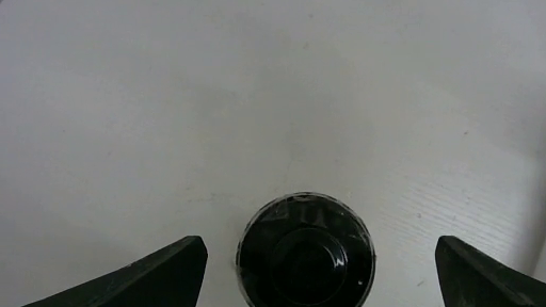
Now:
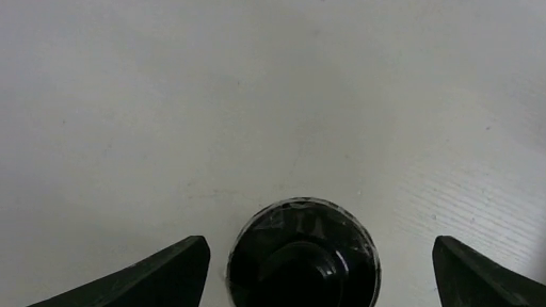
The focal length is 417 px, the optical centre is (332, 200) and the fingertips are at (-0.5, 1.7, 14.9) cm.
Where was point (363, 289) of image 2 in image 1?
[360, 273]
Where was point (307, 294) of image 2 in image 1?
[312, 277]
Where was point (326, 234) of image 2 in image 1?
[327, 224]
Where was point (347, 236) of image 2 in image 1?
[345, 225]
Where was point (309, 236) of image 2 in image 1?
[312, 225]
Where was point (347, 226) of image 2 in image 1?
[345, 217]
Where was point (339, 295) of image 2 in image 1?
[340, 278]
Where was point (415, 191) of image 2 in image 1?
[400, 192]
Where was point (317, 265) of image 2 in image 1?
[324, 245]
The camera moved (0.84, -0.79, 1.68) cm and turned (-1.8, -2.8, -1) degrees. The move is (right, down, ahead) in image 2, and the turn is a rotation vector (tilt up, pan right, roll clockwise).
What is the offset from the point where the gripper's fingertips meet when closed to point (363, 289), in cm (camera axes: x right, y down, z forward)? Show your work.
Same point in image 1: (360, 273)
Lens distortion: small
With the camera's turn undone = (360, 273) rotated by (1.8, 2.8, 1) degrees = (379, 261)
Shift in y = 261 - 289 = -28 px
Pixels from centre = 261 - 200 = 61 px
Depth = (focal length × move down - pixels from centre × move ahead) / shift = (417 × (-0.79) - 61 × 1.68) / (-28) = (-329.43 - 102.48) / (-28) = -431.91 / (-28) = 15.4 cm
Right of the camera = (x - centre x) × depth / focal length = (363 - 332) × 15.4 / 417 = 1.1 cm
Down from the camera = (y - centre y) × depth / focal length = (289 - 200) × 15.4 / 417 = 3.3 cm
Offset = (right, down, depth) - fingertips = (1.1, 3.3, 15.4) - (-0.5, 1.7, 14.9) = (1.6, 1.6, 0.5) cm
Between the fingers? maybe
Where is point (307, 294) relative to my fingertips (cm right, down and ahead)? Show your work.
Same point in image 1: (312, 277)
Lens distortion: small
With the camera's turn undone = (312, 277) rotated by (1.8, 2.8, 1) degrees = (331, 263)
Shift in y = 263 - 294 = -31 px
Pixels from centre = 263 - 200 = 63 px
Depth = (focal length × move down - pixels from centre × move ahead) / shift = (417 × (-0.79) - 63 × 1.68) / (-31) = (-329.43 - 105.84) / (-31) = -435.27 / (-31) = 14.0 cm
Right of the camera = (x - centre x) × depth / focal length = (307 - 332) × 14.0 / 417 = -0.8 cm
Down from the camera = (y - centre y) × depth / focal length = (294 - 200) × 14.0 / 417 = 3.2 cm
Offset = (right, down, depth) - fingertips = (-0.8, 3.2, 14.0) - (-0.5, 1.7, 14.9) = (-0.3, 1.5, -0.9) cm
Between the fingers? yes
